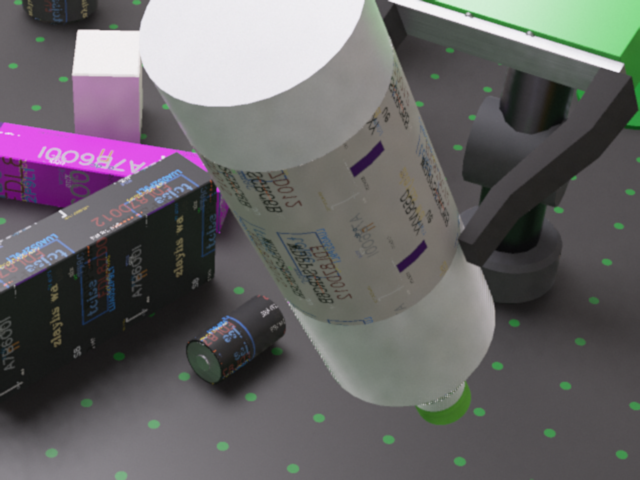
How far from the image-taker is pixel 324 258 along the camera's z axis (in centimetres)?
59.9

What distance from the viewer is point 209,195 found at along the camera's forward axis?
98.3 cm

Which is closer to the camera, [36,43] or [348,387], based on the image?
[348,387]

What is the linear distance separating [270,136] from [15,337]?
0.420 metres

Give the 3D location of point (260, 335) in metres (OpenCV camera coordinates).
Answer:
(-0.038, 0.062, 0.956)

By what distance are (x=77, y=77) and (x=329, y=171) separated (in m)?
0.580

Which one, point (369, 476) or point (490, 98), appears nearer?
point (369, 476)

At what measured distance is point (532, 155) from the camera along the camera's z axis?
2.139 ft

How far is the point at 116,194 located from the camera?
958 millimetres

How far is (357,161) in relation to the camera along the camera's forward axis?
56.0 cm

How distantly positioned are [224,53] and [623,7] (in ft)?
0.743

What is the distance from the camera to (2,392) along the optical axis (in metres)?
0.924

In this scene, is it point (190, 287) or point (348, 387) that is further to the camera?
point (190, 287)

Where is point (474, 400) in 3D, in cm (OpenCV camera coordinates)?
(10.0, 10.4, 95.8)

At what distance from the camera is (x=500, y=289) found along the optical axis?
102.2 cm

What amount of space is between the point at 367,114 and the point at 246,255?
51.6 centimetres

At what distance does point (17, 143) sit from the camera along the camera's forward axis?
3.538ft

